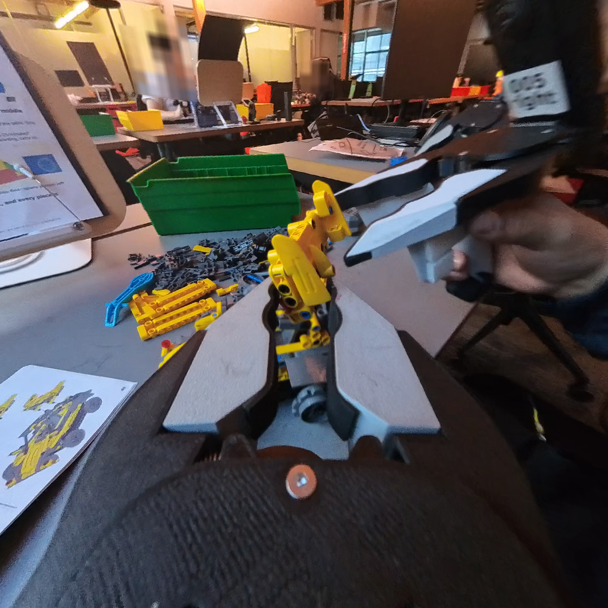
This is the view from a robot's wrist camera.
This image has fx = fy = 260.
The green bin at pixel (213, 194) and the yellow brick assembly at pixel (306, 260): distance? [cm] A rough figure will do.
43 centimeters

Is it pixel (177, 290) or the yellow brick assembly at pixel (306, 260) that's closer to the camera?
the yellow brick assembly at pixel (306, 260)

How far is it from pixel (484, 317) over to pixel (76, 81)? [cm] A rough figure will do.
542 centimeters

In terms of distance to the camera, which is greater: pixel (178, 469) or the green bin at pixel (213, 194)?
the green bin at pixel (213, 194)

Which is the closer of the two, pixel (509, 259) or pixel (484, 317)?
pixel (509, 259)

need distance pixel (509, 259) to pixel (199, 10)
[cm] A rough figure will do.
672 centimeters

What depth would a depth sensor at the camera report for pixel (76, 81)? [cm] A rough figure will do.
341 centimeters

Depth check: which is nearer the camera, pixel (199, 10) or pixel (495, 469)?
pixel (495, 469)

